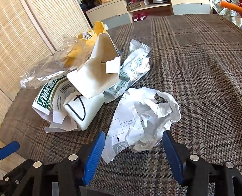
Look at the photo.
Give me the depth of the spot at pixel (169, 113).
around 13.1 centimeters
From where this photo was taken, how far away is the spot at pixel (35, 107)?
around 14.6 centimeters
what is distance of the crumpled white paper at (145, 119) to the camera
around 13.2 centimeters
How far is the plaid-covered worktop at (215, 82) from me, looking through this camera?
around 15.0 centimeters
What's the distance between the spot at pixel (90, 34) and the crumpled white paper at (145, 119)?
around 21.7 centimeters
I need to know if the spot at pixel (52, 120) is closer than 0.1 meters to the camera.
nope
